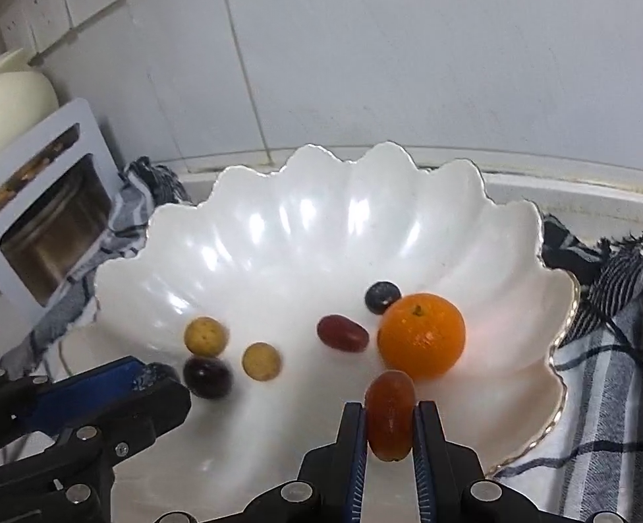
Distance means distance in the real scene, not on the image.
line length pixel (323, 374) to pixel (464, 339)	8.3 cm
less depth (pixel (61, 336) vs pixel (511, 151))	Pixel (511, 151)
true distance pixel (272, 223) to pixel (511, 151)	18.6 cm
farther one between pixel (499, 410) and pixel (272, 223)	Pixel (272, 223)
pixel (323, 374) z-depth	22.7 cm
